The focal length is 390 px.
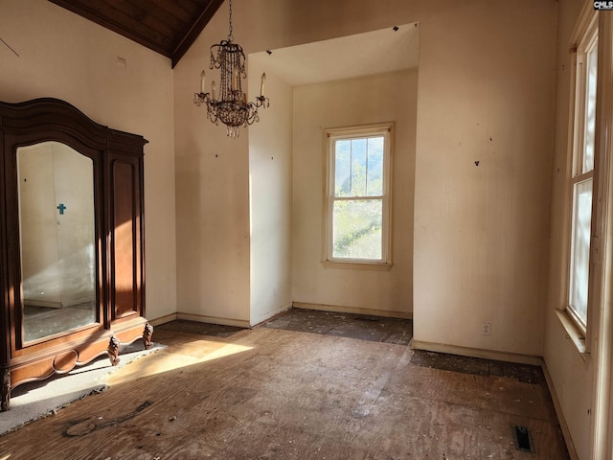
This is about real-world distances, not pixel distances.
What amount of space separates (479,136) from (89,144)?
3.41m

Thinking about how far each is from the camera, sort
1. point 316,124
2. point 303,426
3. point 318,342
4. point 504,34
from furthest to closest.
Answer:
point 316,124
point 318,342
point 504,34
point 303,426

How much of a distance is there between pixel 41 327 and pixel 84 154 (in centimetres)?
141

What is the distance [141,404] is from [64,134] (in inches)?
84.3

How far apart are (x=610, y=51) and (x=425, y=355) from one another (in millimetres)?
2828

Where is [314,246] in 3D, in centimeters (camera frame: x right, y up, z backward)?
(12, -24, -552)

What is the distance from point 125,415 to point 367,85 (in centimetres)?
448

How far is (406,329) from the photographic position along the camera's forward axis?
4.59 m

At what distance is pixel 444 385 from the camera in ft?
10.1

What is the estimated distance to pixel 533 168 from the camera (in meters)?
3.40

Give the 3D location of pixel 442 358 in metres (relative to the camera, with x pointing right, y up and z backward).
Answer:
(1.28, -1.20, -3.64)

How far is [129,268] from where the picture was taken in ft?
12.2

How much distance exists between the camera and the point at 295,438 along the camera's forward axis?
7.73 ft

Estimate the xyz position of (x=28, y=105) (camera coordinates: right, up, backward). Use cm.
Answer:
(-200, 89, -279)

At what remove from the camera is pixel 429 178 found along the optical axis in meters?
3.73

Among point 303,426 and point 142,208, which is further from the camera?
point 142,208

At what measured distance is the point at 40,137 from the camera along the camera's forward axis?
2.89 metres

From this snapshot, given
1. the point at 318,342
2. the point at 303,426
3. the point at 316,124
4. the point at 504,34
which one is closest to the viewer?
the point at 303,426

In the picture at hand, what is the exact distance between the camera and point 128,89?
4.26m

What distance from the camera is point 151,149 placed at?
458cm

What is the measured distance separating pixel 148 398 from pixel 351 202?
3426 mm

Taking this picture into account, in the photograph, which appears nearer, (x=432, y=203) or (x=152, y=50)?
(x=432, y=203)

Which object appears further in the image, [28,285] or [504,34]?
[504,34]
